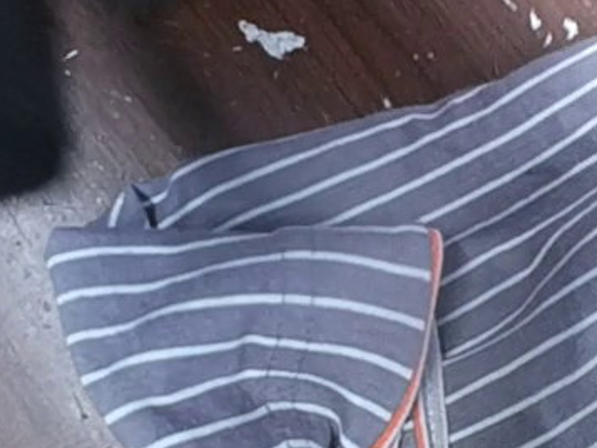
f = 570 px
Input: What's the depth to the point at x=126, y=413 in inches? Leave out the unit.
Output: 3
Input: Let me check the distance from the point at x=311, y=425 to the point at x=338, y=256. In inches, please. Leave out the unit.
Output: 1
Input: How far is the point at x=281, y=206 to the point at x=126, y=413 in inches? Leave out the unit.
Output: 2
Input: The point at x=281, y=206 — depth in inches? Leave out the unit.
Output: 4
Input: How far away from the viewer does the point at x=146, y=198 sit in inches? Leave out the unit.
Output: 4
